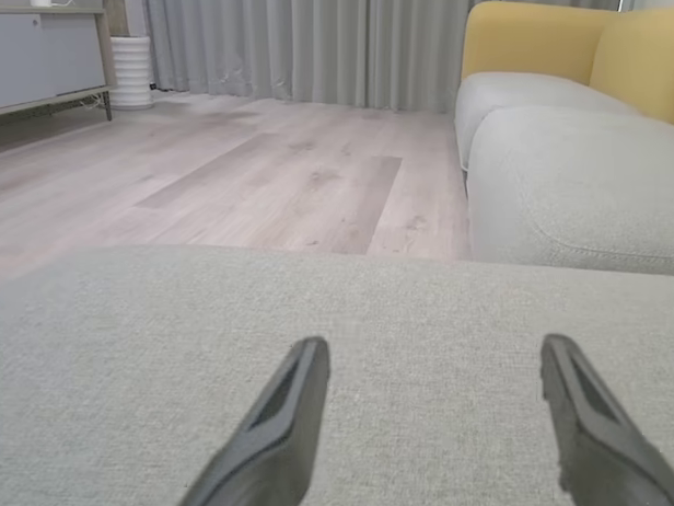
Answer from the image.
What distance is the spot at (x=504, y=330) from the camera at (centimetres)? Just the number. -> 31.5
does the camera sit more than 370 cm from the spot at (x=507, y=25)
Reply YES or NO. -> NO
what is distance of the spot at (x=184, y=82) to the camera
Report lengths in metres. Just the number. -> 3.925
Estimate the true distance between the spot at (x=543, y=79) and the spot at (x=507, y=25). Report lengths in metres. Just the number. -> 0.629
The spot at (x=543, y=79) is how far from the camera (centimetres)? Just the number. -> 213.0
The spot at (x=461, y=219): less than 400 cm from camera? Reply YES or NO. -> YES
